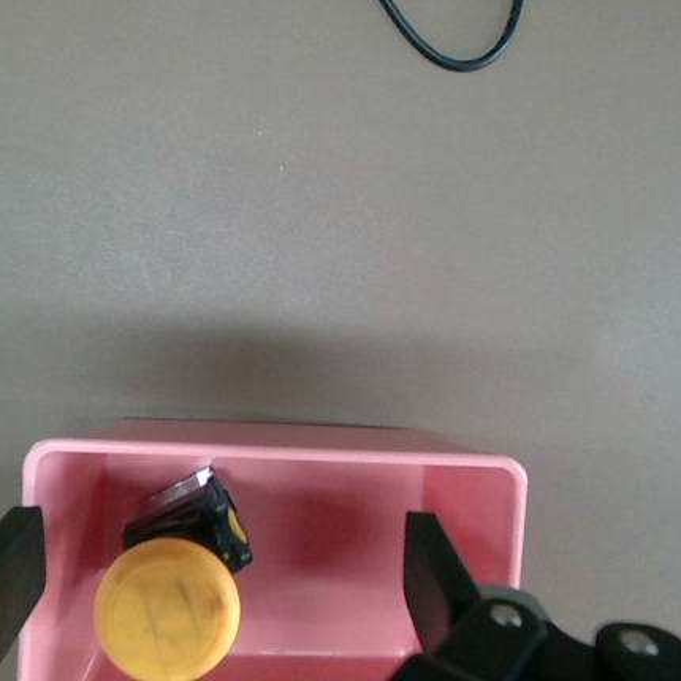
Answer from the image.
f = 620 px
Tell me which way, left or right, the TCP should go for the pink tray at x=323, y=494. right
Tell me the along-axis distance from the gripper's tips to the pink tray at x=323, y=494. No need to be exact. 0.08 metres
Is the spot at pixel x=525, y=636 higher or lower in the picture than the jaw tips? lower
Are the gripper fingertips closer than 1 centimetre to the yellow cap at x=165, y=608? nope
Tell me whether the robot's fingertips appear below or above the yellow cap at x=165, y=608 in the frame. above
